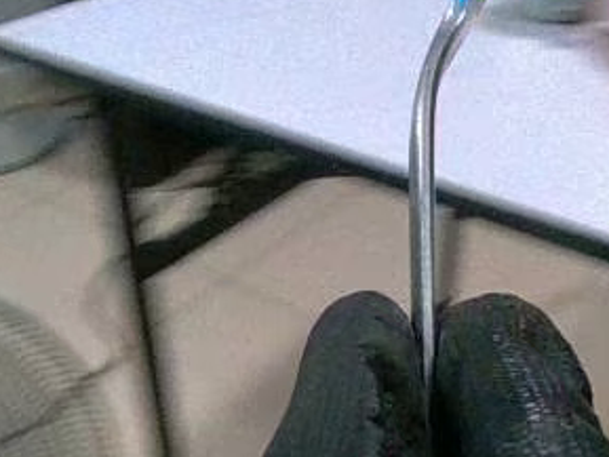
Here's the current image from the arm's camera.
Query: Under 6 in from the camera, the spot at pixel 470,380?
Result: yes
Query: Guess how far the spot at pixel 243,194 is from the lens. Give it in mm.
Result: Estimated at 783 mm.
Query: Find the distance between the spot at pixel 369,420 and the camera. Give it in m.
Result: Roughly 0.066 m from the viewpoint.
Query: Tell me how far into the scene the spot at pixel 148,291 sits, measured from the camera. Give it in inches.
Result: About 28.2 in.
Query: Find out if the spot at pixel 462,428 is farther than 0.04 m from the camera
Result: yes
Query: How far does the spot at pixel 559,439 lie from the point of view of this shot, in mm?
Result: It's roughly 64 mm from the lens.
